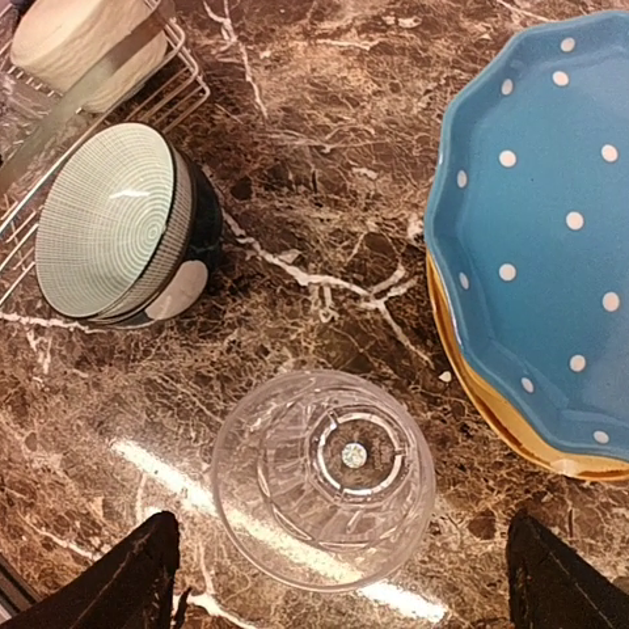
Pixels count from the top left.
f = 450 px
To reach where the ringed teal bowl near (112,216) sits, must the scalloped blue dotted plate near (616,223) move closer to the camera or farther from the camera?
farther
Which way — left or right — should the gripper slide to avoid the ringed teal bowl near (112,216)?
right
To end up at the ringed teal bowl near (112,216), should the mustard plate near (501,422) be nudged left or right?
left
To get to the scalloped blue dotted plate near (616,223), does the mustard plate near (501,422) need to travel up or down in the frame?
up
